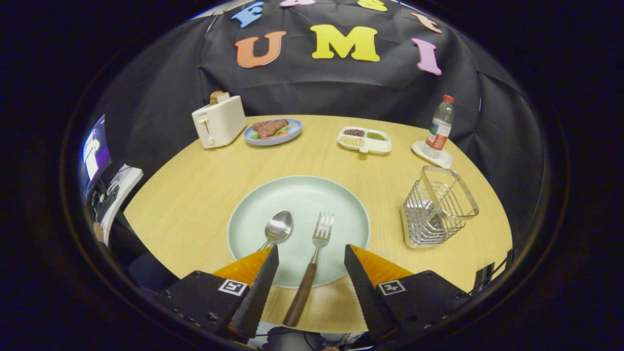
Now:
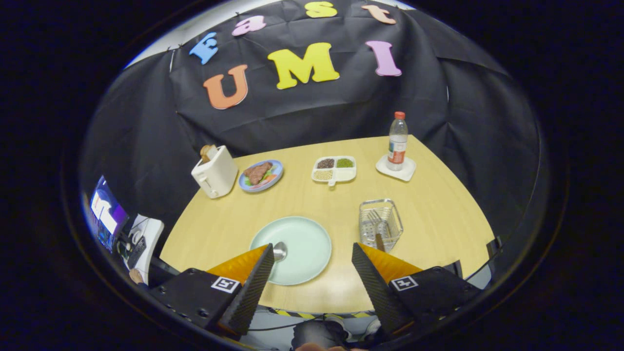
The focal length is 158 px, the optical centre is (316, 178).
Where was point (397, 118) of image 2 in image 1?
[445, 101]
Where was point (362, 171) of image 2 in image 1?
[396, 149]
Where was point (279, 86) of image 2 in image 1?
[314, 54]
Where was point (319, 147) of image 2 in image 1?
[345, 119]
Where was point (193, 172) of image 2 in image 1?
[194, 113]
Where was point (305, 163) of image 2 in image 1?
[328, 128]
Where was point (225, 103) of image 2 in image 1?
[252, 62]
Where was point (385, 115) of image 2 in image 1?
[417, 110]
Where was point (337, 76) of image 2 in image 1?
[377, 59]
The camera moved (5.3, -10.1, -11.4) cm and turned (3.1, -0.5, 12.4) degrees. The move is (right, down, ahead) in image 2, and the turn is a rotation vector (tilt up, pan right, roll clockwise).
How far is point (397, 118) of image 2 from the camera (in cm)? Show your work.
Match in image 1: (445, 101)
Lens distortion: too large to triangulate
Estimated depth ≈ 39.5 cm
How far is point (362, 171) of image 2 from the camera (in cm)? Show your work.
Match in image 1: (396, 149)
Lens distortion: too large to triangulate
Estimated depth ≈ 53.6 cm
